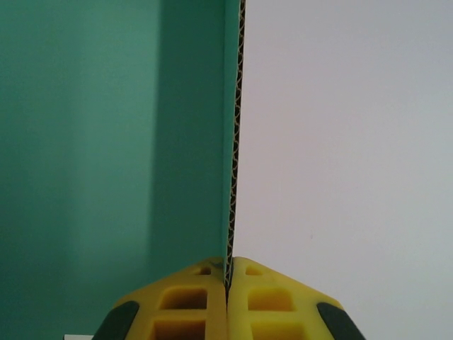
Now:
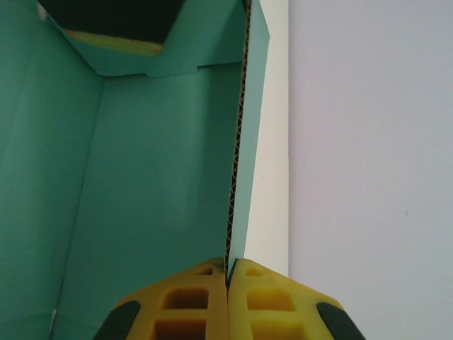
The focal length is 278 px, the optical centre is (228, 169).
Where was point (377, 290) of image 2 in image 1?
hidden
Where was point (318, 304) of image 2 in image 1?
on the gripper
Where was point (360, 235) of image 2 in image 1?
[274, 256]
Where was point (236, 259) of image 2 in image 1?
on the gripper
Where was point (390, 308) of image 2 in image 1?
hidden
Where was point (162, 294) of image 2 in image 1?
on the gripper
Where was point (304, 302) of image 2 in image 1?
on the gripper
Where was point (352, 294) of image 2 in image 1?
hidden
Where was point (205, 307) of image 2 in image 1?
on the gripper
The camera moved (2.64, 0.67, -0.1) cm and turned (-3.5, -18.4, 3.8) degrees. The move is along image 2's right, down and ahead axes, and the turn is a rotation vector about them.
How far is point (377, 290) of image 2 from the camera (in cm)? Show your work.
Same point in image 1: hidden, so can't triangulate
Depth ≈ 41.9 cm
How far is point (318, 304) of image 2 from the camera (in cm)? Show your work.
Same point in image 1: it moves with the camera, so can't triangulate
Depth ≈ 6.3 cm
